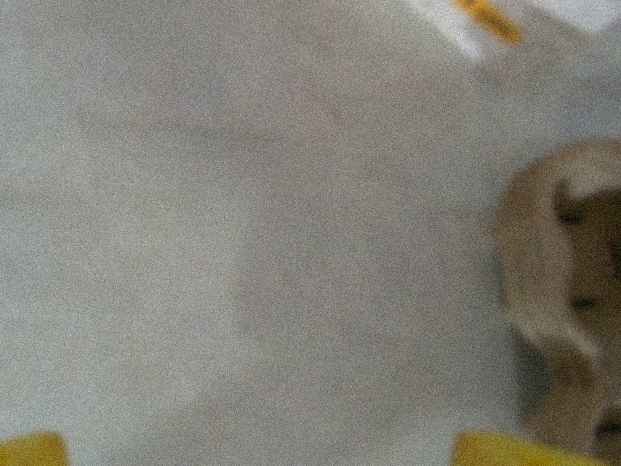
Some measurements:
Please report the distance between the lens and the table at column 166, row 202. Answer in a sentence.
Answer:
The range from the camera to the table at column 166, row 202 is 28.3cm.
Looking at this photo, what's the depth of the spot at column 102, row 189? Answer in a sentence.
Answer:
Looking through the camera, the spot at column 102, row 189 is about 27.6cm away.
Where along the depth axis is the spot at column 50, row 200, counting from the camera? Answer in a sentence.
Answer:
Looking through the camera, the spot at column 50, row 200 is about 26.7cm away.
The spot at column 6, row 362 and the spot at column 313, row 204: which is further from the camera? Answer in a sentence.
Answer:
Looking at the spot at column 6, row 362 and the spot at column 313, row 204, the one further back is the spot at column 313, row 204.
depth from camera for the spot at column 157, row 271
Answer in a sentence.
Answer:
The estimated depth of the spot at column 157, row 271 from the camera is 27.4cm.
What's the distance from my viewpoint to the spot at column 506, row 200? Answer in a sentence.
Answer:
In this image, the depth of the spot at column 506, row 200 is roughly 29.7cm.
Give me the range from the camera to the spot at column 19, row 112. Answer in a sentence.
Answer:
Measured from the camera, the spot at column 19, row 112 is 27.3cm away.
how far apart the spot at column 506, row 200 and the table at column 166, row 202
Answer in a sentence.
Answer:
The spot at column 506, row 200 and the table at column 166, row 202 sit about 18.0cm from each other.
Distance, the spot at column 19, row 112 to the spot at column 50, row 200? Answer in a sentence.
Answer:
The spot at column 19, row 112 and the spot at column 50, row 200 sit about 5.1cm from each other.
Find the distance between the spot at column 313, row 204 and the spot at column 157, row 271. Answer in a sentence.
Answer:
The distance from the spot at column 313, row 204 to the spot at column 157, row 271 is 9.4cm.
